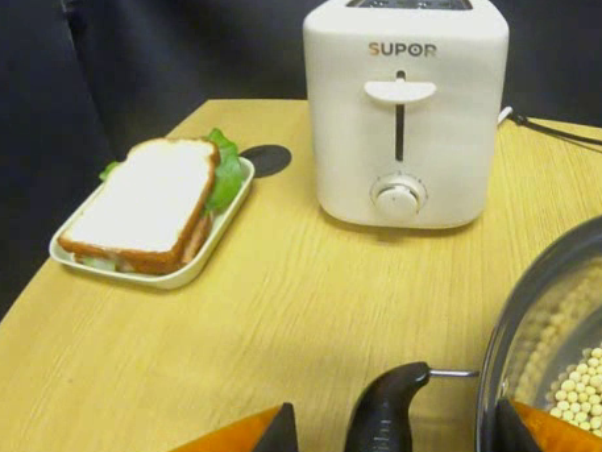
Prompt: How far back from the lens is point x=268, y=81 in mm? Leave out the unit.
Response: 526

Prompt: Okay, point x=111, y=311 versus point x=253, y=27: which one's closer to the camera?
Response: point x=111, y=311

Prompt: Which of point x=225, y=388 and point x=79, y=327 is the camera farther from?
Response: point x=79, y=327

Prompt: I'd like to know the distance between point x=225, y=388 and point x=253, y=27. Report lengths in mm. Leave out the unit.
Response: 469

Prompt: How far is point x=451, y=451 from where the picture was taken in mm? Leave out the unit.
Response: 158

